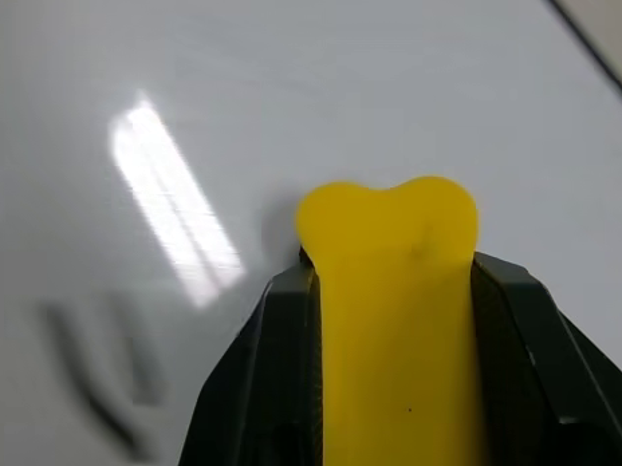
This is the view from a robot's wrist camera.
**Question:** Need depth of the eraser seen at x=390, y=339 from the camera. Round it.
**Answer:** Looks like 9 centimetres.

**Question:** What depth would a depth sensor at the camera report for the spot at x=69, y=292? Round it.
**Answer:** The spot at x=69, y=292 sits about 10 centimetres away.

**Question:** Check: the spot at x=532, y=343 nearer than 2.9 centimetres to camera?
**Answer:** No.

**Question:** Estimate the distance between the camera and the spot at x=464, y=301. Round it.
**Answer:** That's 9 centimetres.

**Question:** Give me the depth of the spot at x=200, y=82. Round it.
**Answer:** The spot at x=200, y=82 sits about 12 centimetres away.

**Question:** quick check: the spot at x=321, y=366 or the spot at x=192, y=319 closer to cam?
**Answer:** That's the spot at x=321, y=366.

